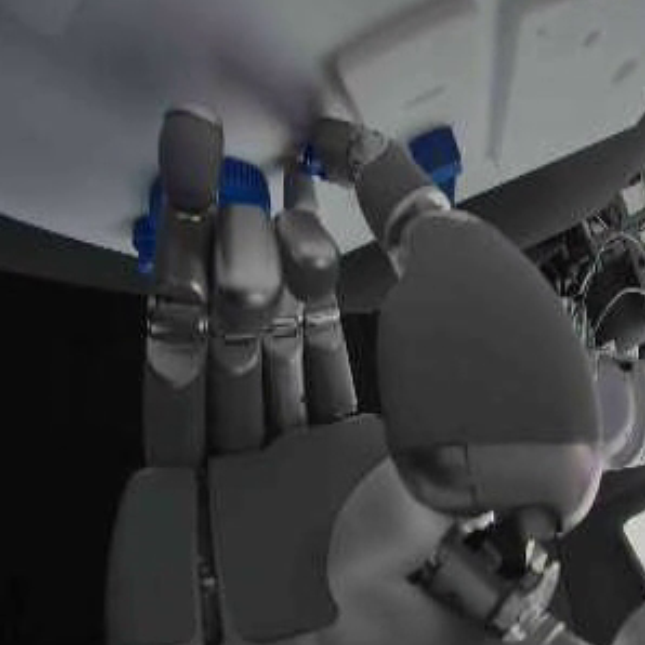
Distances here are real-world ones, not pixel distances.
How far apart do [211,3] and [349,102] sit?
0.06m

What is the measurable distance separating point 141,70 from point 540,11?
139mm

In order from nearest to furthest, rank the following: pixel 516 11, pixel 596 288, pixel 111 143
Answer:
1. pixel 516 11
2. pixel 111 143
3. pixel 596 288

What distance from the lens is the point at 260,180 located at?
12.5cm

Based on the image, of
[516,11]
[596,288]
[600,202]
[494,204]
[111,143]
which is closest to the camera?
[516,11]

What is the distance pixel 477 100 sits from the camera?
4.00 inches

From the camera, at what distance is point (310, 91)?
9.0 centimetres

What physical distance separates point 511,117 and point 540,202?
225 millimetres

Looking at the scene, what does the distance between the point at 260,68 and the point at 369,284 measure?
14.23 inches

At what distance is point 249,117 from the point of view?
0.313 ft

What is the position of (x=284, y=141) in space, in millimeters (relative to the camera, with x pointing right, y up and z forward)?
(-17, 61, 112)

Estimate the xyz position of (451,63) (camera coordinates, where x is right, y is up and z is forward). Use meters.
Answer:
(0.048, 0.077, 0.082)

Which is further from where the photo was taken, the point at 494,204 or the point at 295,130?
the point at 494,204

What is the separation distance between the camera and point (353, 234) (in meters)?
0.22

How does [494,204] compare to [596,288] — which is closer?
[494,204]

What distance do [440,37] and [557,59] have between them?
0.219 feet

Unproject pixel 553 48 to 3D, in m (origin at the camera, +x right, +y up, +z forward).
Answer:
(0.097, 0.088, 0.071)

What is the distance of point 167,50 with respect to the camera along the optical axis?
63 mm

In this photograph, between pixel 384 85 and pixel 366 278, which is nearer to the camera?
pixel 384 85

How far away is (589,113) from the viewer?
114 mm

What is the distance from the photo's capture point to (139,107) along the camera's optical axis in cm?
7.7

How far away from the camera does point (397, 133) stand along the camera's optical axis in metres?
0.11

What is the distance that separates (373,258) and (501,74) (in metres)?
0.23
